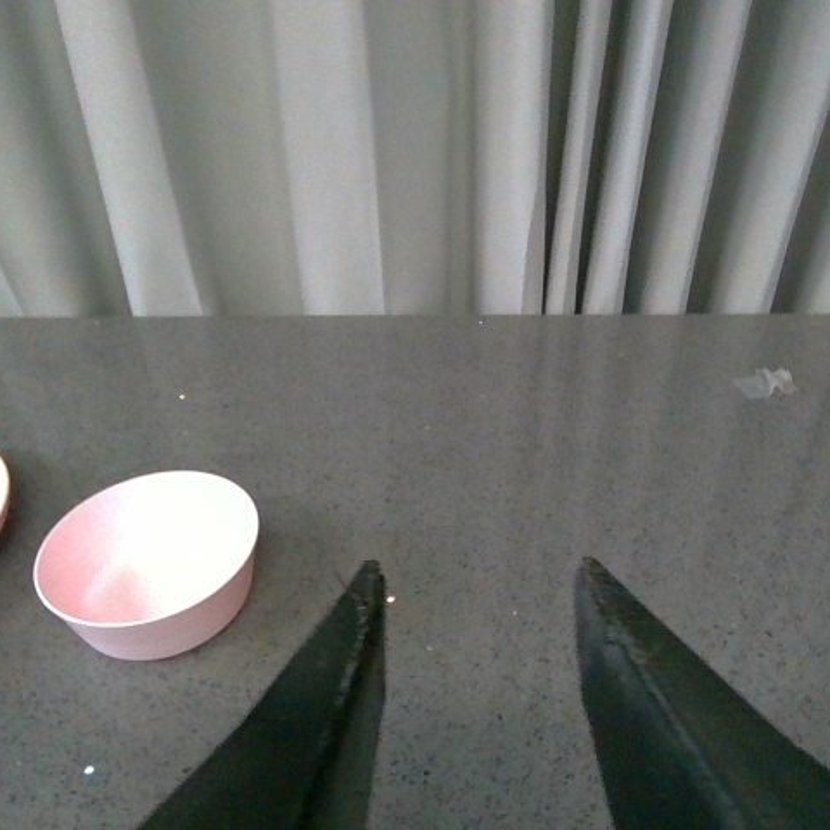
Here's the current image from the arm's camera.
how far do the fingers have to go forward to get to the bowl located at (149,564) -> 24.1 centimetres.
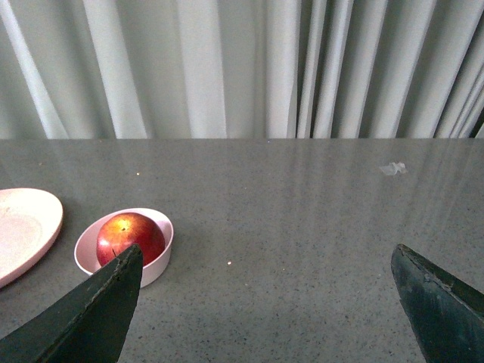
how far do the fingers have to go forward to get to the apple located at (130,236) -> 18.9 centimetres.
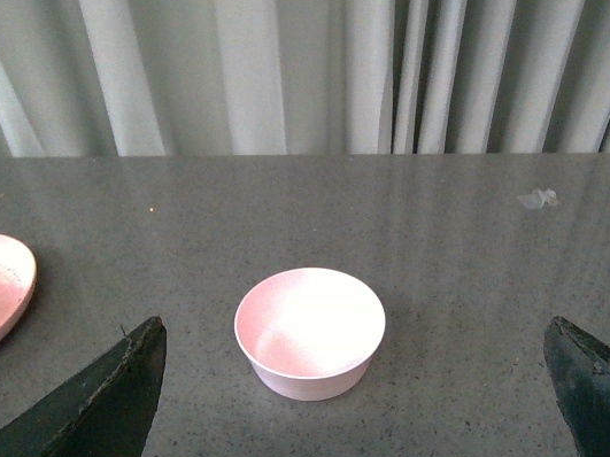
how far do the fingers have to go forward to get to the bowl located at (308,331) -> 23.3 centimetres.
